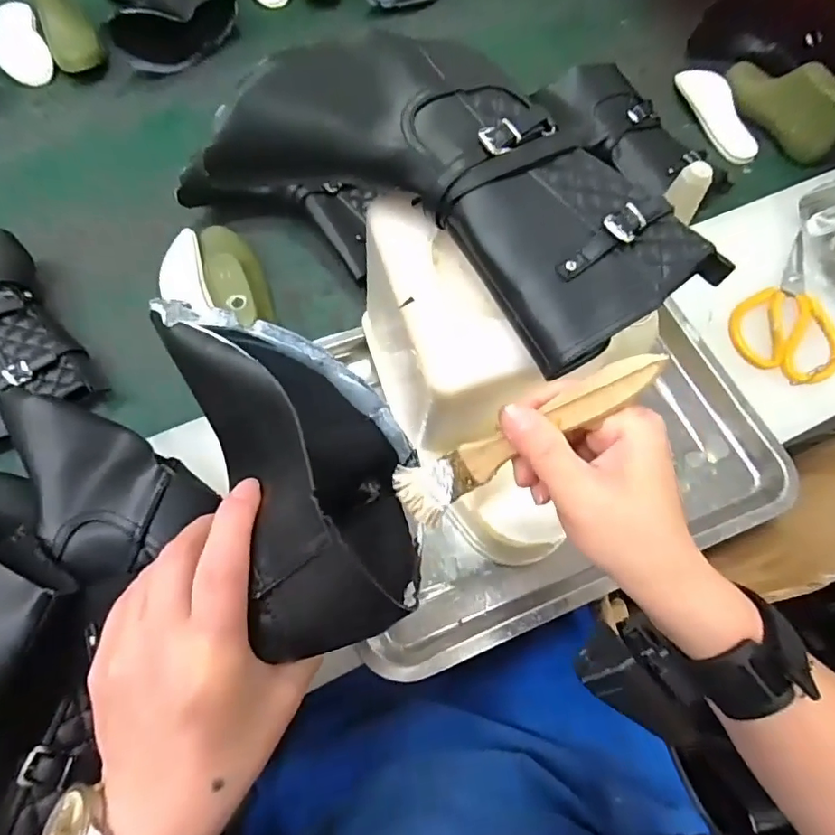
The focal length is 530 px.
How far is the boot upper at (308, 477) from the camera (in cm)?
24.4
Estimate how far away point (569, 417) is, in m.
0.242
